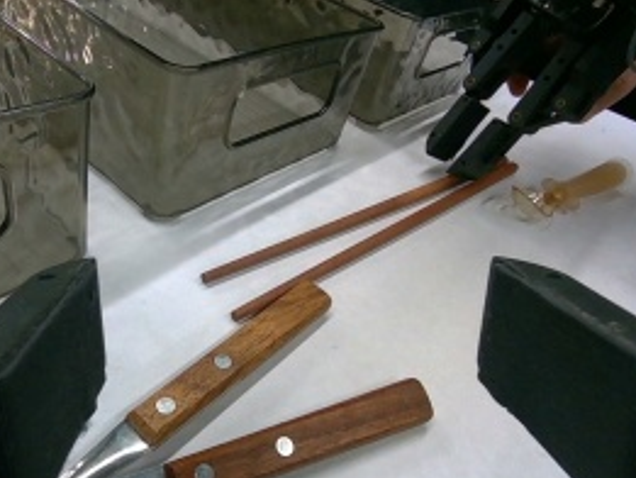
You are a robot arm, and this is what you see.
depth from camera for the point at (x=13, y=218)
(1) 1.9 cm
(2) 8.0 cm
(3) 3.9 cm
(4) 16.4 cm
(4)
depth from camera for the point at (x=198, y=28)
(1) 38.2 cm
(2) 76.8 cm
(1)
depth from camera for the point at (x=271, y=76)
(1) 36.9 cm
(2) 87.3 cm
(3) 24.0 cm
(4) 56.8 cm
(3)
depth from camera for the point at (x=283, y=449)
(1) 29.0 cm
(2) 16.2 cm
(2)
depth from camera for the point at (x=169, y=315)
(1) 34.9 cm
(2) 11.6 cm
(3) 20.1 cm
(3)
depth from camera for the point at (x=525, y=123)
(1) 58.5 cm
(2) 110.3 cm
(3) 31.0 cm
(3)
